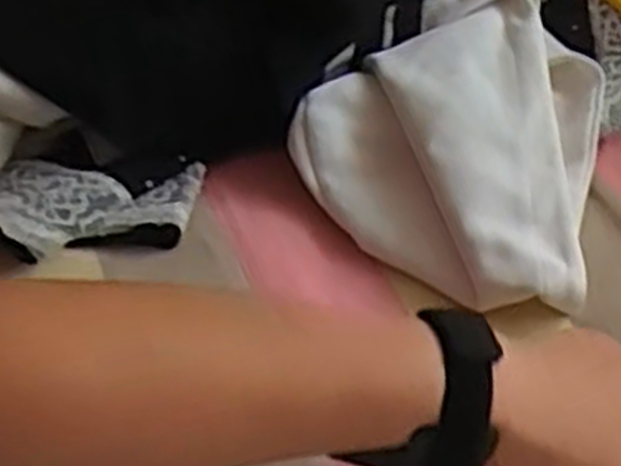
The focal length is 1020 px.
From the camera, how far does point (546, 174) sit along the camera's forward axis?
60.3 centimetres

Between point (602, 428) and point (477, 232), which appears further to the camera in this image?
point (477, 232)

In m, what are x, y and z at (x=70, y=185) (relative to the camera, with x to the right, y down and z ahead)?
(-0.136, -0.028, 0.636)

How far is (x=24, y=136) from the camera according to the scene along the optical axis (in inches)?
26.18

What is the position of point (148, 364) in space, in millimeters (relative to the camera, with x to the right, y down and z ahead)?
(-53, 45, 369)

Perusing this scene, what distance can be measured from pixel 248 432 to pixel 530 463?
0.385 ft

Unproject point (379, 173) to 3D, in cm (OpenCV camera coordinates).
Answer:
(4.4, -3.6, 62.4)

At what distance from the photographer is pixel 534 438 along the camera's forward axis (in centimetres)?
40.9

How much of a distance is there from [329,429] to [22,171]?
0.335m

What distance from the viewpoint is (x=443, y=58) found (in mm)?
643

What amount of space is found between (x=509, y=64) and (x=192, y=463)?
35.7 centimetres

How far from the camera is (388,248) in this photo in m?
0.599

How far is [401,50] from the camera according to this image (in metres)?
0.655

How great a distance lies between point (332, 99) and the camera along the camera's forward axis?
2.124ft

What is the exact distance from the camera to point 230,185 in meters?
0.652

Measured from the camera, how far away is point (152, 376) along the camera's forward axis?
37.0 cm

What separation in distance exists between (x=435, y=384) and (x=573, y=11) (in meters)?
0.408

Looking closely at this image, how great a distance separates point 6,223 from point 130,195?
7.2 cm

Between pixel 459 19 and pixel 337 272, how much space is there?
195 millimetres
